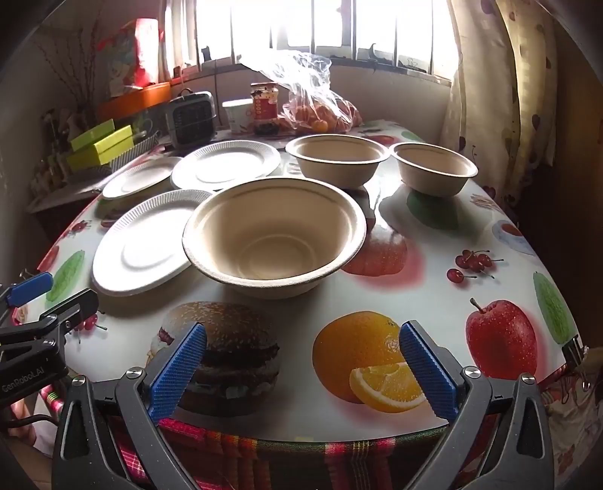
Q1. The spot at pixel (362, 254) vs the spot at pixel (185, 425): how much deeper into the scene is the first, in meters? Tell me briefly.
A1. Estimated 0.102 m.

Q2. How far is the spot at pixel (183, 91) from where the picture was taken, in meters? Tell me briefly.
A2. Somewhere near 0.406 m.

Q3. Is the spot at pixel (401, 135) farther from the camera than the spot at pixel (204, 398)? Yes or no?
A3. Yes

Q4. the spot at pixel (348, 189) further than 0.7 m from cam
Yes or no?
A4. No

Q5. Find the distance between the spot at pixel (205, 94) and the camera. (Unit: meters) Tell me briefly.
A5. 0.410 m or so.

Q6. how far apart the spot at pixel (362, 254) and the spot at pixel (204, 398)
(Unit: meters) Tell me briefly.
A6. Around 0.165 m, point to point.

